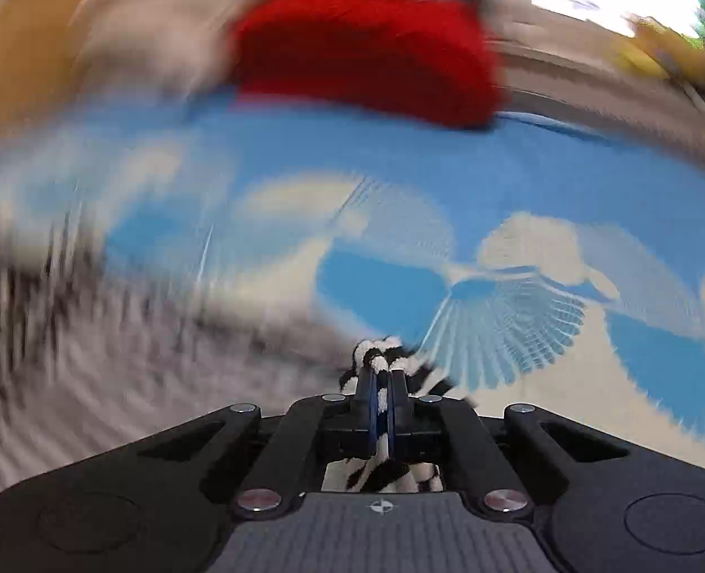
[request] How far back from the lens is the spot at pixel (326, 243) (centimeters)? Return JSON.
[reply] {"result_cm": 48.1}
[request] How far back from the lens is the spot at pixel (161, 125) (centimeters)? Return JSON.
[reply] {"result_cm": 84.1}
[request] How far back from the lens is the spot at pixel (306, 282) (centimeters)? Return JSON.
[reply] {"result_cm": 42.5}
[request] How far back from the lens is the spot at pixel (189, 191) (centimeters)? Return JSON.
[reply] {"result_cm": 58.6}
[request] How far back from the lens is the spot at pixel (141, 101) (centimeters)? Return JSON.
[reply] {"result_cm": 91.8}
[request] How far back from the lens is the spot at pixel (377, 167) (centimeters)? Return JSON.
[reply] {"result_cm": 64.6}
